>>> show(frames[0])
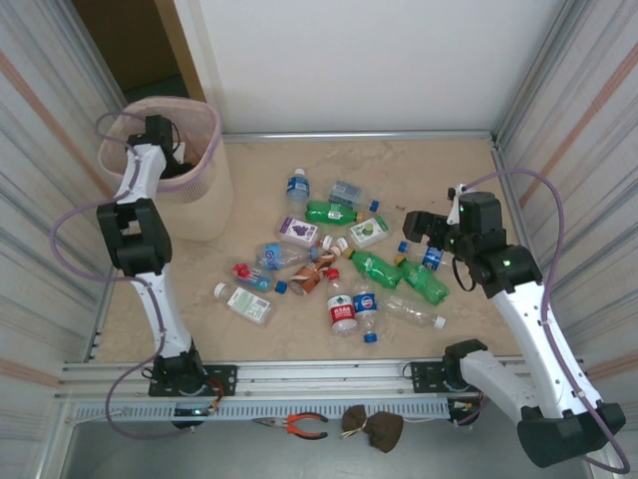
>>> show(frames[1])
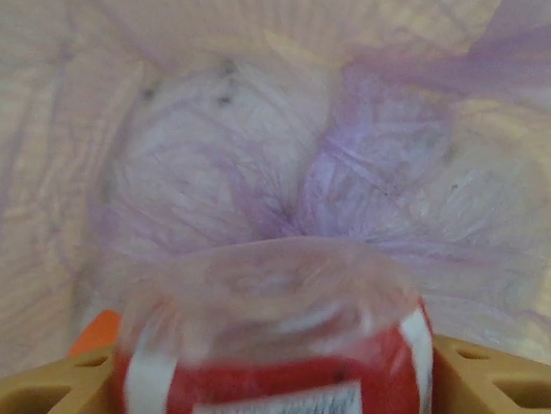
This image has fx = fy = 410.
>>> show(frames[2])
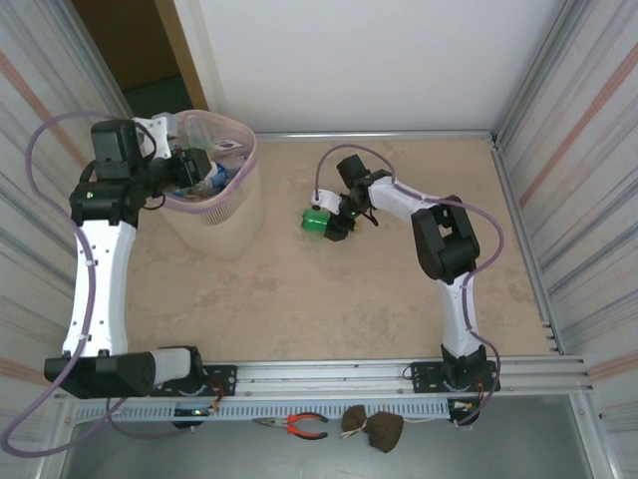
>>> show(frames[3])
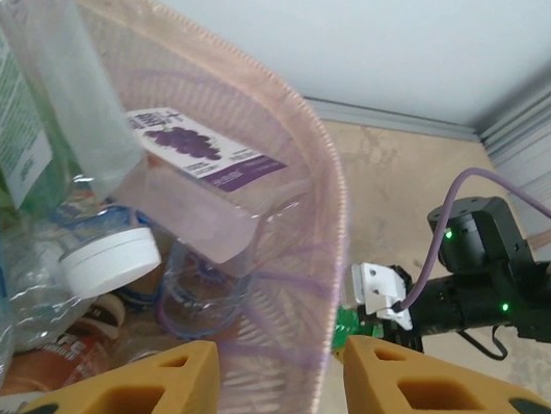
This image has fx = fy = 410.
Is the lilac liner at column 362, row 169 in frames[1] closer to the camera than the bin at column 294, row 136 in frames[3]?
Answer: Yes
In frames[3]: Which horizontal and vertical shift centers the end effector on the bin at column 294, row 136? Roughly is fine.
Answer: 10 mm right, 3 mm up
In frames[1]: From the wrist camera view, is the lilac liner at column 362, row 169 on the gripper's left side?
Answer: No
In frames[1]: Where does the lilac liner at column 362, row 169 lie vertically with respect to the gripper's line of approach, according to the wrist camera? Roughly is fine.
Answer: 12 mm up
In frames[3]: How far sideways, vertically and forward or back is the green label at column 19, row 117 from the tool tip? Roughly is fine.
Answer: 114 mm left, 30 mm up, 106 mm forward
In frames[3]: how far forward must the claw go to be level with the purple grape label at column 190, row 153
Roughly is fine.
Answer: 134 mm
